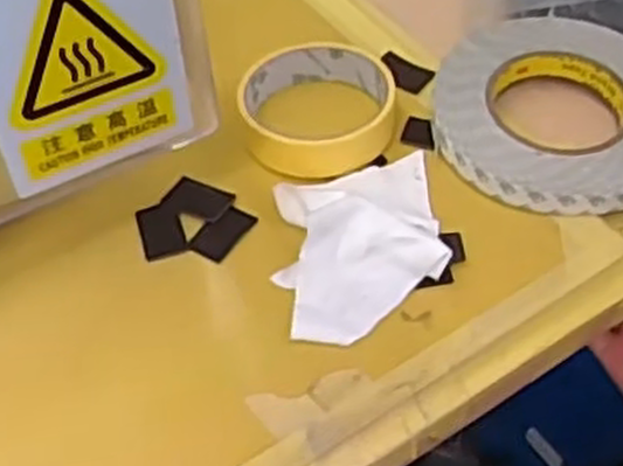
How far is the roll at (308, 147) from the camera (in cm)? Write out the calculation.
Edge pixels: (238, 109), (396, 109)
True size ≈ 8.9 cm
Size in pixels = 396 - 238 = 158 px
Focal length ≈ 930 px
Depth = focal length × true size / size in pixels = 930 × 8.9 / 158 = 52.4 cm
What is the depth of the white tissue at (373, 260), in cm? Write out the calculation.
Edge pixels: (271, 279), (441, 238)
True size ≈ 8.8 cm
Size in pixels = √((441 - 271)² + (279 - 238)²) = 175 px
Depth = focal length × true size / size in pixels = 930 × 8.8 / 175 = 46.8 cm
